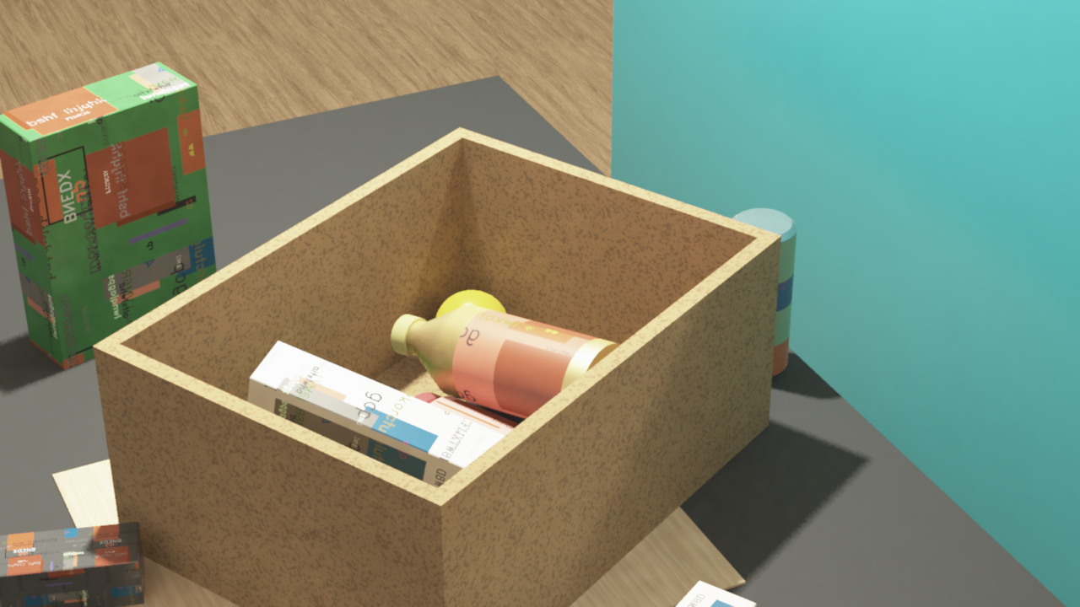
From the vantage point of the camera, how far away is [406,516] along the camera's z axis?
48.84 inches

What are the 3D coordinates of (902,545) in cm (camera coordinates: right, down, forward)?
(26.0, 17.4, 145.4)

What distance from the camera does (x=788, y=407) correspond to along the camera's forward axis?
1602 mm

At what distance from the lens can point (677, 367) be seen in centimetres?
141.6

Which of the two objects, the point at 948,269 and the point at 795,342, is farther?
the point at 795,342

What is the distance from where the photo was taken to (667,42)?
2061 millimetres

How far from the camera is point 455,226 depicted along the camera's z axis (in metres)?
1.66

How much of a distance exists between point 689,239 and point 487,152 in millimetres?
192

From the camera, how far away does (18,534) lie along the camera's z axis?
140.5 cm

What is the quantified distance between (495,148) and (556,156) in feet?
1.18

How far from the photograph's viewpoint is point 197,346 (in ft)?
4.71

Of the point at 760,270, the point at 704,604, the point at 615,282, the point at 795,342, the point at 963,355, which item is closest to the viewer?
the point at 704,604

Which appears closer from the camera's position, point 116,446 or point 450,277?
point 116,446

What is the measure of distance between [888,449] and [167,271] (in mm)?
606

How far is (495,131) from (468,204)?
36.7 cm

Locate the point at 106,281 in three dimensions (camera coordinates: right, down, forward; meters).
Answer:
(-0.351, -0.018, 1.643)

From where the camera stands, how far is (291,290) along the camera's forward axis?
1.50m
